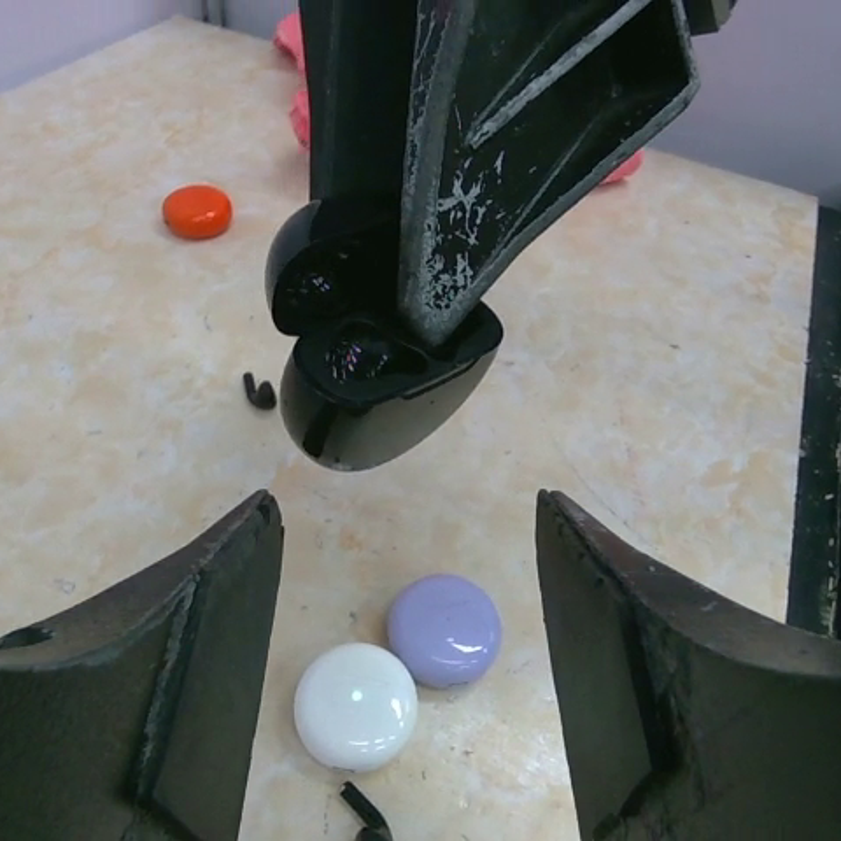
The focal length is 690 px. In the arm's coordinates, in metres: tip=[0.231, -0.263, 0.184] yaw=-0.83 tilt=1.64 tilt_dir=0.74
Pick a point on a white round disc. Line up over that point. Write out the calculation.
White round disc: pixel (354, 696)
Spot straight below the gripper: (409, 509)
Error right in the picture ≈ -0.016 m
Error up in the picture ≈ 0.018 m (measured in the arm's xy plane; from this camera angle, the point appears below the landing spot)
Picture right, in the arm's axes = (cos(yaw), sin(yaw)) = (cos(-0.83), sin(-0.83)) = (0.675, -0.738)
Picture up, in the arm's axes = (-sin(yaw), cos(yaw)) = (0.738, 0.675)
Move = error right × picture right + error up × picture up = -0.016 × (0.675, -0.738) + 0.018 × (0.738, 0.675) = (0.002, 0.024) m
Goal = tip + move = (0.231, -0.263) + (0.002, 0.024) = (0.233, -0.239) m
Distance to move = √(0.002² + 0.024²) = 0.024 m
Lined up already (within 0.02 m)? 0.024 ≥ 0.02, so no
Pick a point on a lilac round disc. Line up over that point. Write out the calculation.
Lilac round disc: pixel (444, 622)
Spot straight below the gripper: (409, 509)
Error right in the picture ≈ 0.020 m
Error up in the picture ≈ 0.052 m (measured in the arm's xy plane; from this camera angle, the point appears below the landing spot)
Picture right, in the arm's axes = (cos(yaw), sin(yaw)) = (cos(-0.83), sin(-0.83)) = (0.675, -0.738)
Picture up, in the arm's axes = (-sin(yaw), cos(yaw)) = (0.738, 0.675)
Move = error right × picture right + error up × picture up = 0.020 × (0.675, -0.738) + 0.052 × (0.738, 0.675) = (0.052, 0.020) m
Goal = tip + move = (0.231, -0.263) + (0.052, 0.020) = (0.283, -0.243) m
Distance to move = √(0.052² + 0.020²) = 0.056 m
Lined up already (within 0.02 m)? 0.056 ≥ 0.02, so no
